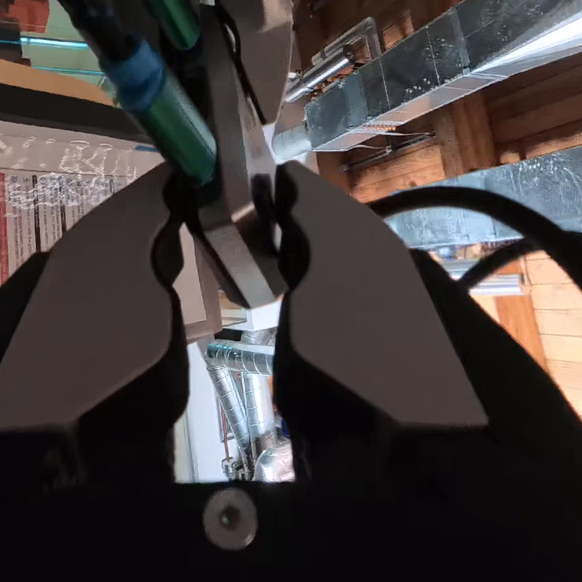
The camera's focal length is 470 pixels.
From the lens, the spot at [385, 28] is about one hundred twenty inches away.
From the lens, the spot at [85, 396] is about three inches away.
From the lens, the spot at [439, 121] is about one hundred one inches away.
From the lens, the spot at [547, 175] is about seventy-four inches away.
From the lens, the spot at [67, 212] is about seventeen inches away.
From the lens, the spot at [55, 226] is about seventeen inches away.
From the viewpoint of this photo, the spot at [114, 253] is four inches away.
